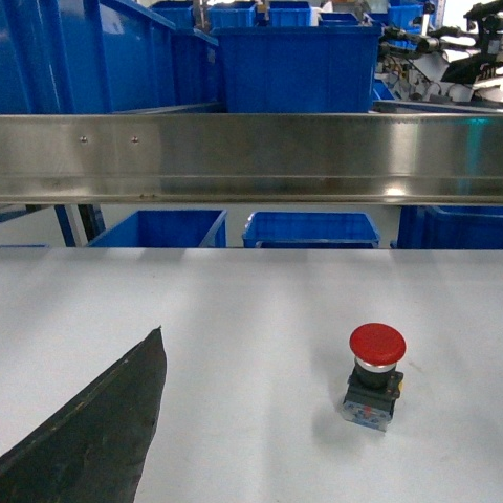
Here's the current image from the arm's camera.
axial distance tip to the steel shelf rail (m)	0.37
the red button z-depth (m)	0.29
the steel shelf rail lateral position vs fingertips (m; use signs: + is left)	0.05
left or right the red button	right
